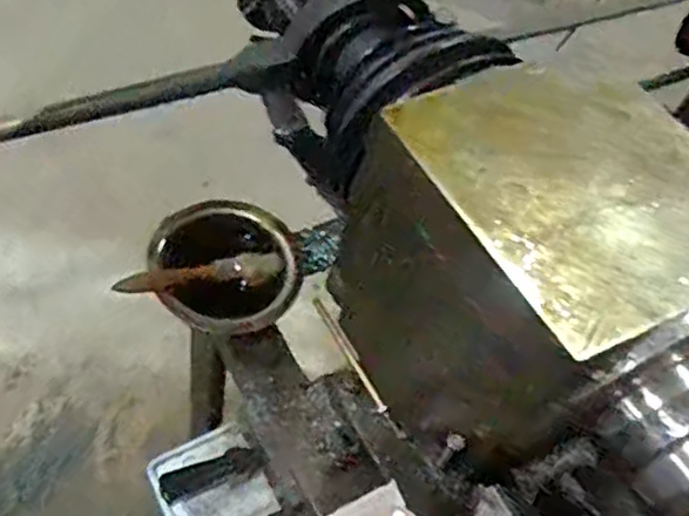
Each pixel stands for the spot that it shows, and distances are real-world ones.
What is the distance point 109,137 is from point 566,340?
1.425 meters

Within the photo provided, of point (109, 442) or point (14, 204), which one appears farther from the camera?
point (14, 204)

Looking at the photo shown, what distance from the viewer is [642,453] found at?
405 millimetres

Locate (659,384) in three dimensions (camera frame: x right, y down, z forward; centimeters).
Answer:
(15.6, 6.4, 40.5)

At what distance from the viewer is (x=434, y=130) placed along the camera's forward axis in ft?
1.408

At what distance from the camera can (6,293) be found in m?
1.482

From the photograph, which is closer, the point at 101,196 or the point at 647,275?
the point at 647,275

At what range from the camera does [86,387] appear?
133.7 cm

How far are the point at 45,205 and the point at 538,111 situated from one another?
132.6 cm

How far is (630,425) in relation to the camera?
0.408 m

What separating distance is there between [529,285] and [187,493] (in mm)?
369

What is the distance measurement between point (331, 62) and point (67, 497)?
3.335ft

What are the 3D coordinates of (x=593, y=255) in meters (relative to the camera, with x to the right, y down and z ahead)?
(0.121, -0.001, 0.395)

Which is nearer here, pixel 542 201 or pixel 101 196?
pixel 542 201

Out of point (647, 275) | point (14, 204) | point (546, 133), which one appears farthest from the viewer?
point (14, 204)

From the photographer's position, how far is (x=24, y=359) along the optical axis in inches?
53.14

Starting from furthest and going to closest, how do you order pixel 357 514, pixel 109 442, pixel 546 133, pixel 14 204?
pixel 14 204 → pixel 109 442 → pixel 357 514 → pixel 546 133

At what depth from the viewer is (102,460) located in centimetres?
128.4

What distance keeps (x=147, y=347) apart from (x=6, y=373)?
27.5cm

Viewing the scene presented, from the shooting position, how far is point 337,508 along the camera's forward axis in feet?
1.947

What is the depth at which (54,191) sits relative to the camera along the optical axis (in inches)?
60.47

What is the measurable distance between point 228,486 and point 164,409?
0.742 metres

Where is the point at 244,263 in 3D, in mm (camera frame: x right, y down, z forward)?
(-91, 5, 659)
